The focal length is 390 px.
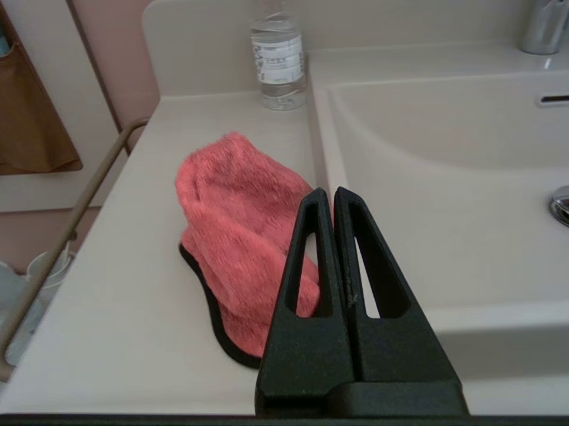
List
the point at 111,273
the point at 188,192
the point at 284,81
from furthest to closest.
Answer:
the point at 284,81 > the point at 111,273 > the point at 188,192

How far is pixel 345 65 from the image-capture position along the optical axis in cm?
50.3

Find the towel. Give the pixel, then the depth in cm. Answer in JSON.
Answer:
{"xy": [236, 231], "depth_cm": 23.1}

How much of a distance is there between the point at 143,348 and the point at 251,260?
0.109 meters

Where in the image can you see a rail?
[59,255]

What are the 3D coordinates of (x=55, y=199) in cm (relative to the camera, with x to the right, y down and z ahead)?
(-41.7, -2.5, 71.4)

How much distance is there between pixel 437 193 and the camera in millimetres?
443

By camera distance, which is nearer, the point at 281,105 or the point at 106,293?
the point at 106,293

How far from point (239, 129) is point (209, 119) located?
54 millimetres

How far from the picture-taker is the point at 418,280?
1.091 feet

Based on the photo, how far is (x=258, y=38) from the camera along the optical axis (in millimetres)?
487

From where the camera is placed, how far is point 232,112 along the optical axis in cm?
54.0

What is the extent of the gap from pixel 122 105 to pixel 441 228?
1.669 feet

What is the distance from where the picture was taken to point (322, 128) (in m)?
0.362

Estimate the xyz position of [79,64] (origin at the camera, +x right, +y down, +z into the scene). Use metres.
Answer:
(-0.286, -0.208, 0.548)

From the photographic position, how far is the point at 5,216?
0.744 m

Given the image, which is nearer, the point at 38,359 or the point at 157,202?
the point at 38,359

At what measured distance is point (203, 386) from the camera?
24.2 centimetres

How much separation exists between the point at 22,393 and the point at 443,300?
0.310 metres
